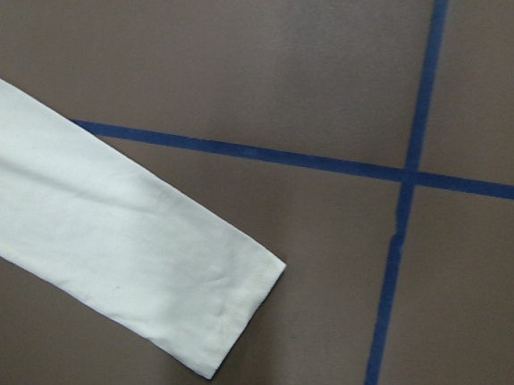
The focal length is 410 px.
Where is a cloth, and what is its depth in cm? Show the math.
Position in the image: (37, 189)
Opposite edges: (39, 276), (116, 151)
Span in pixels = √((116 - 39)² + (276 - 151)²) = 147 px
Physical span ≈ 12.6 cm
Depth = focal length · physical span / span in pixels = 410 · 12.6 / 147 = 35.1 cm
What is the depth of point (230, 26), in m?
0.315
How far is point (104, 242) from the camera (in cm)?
34.1
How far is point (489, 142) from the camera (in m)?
0.285
